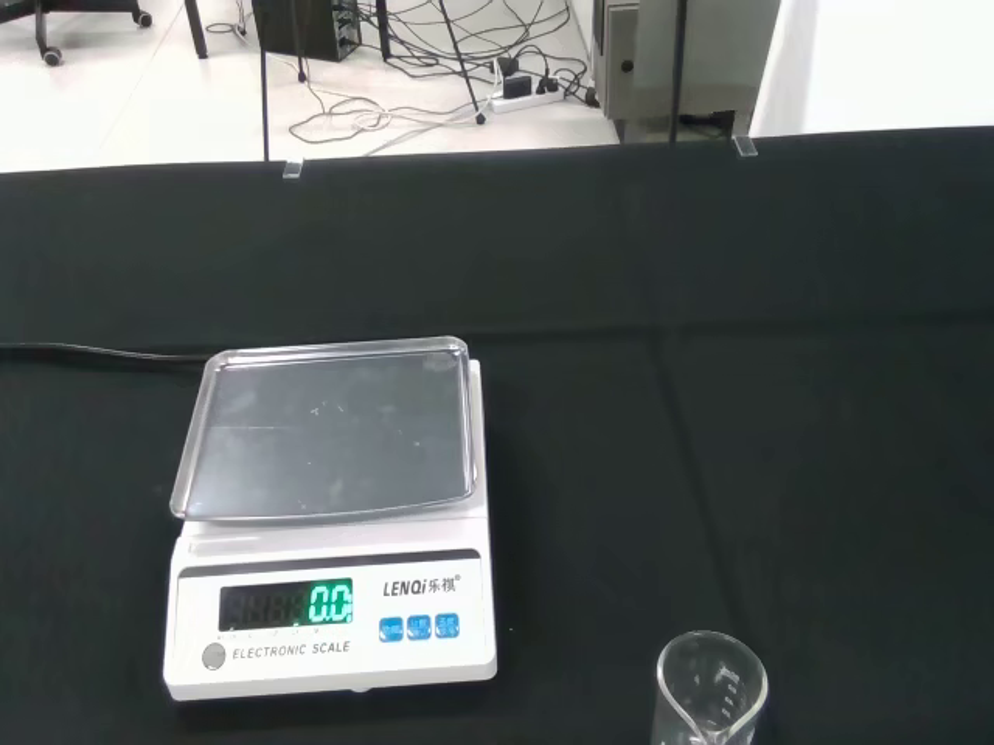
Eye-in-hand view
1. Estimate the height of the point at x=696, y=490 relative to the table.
Its height is 0.0 centimetres.
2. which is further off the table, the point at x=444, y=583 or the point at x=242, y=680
It's the point at x=444, y=583.
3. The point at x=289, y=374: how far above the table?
It's 6.9 centimetres up.
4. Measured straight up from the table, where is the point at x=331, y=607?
Its height is 3.5 centimetres.
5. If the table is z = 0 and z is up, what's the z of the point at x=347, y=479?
Its height is 6.7 centimetres.
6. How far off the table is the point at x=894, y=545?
Its height is 0.0 centimetres.
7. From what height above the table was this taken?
It's 49.7 centimetres up.
